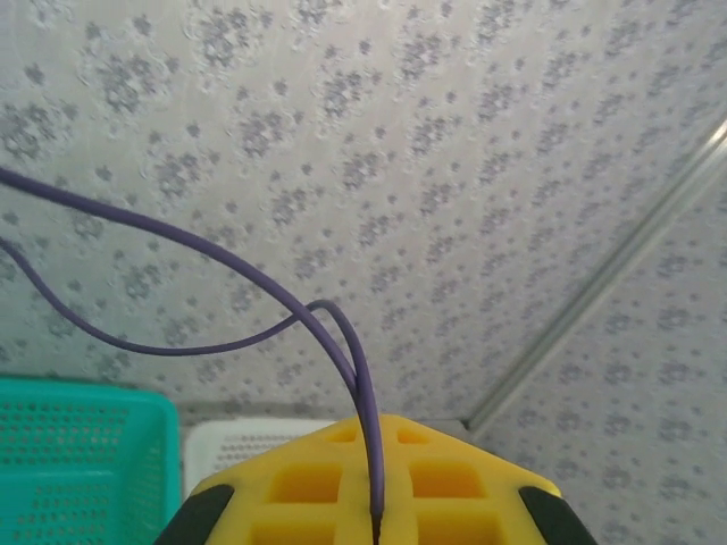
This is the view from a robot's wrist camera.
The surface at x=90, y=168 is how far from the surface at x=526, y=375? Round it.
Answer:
It comes to 81 cm.
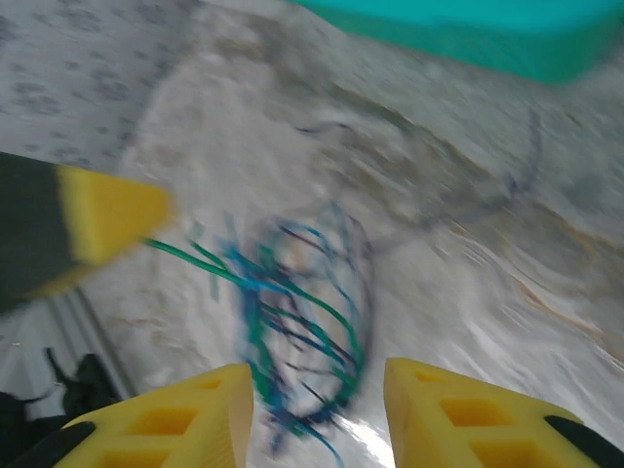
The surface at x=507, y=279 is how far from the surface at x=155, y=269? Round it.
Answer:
It comes to 33 cm.
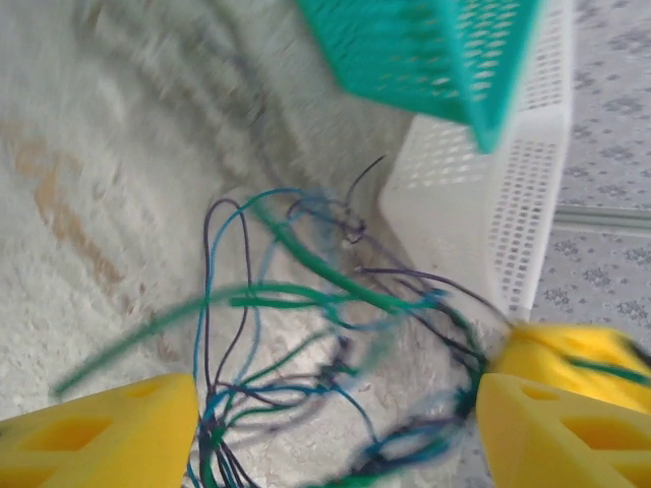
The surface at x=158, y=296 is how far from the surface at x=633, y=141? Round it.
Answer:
It comes to 78 cm.
